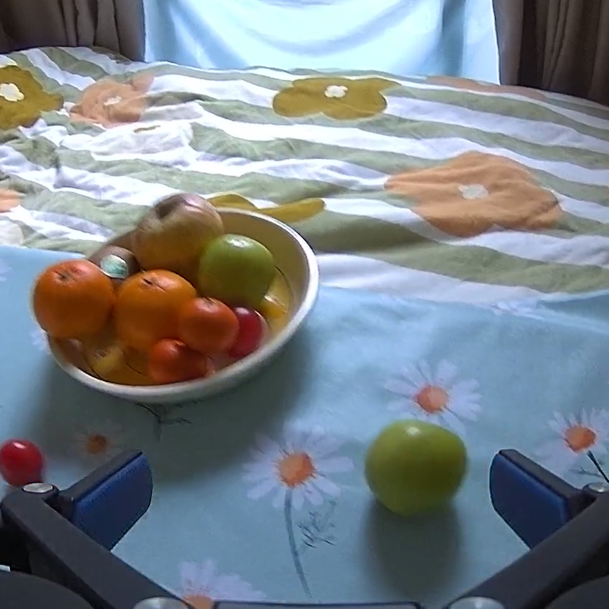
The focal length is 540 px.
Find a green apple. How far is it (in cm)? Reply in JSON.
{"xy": [415, 465], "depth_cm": 25.1}
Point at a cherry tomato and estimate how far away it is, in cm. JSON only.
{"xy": [18, 459], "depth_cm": 27.9}
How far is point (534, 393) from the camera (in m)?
0.326
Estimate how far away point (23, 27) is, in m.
1.404
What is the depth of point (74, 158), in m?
1.033
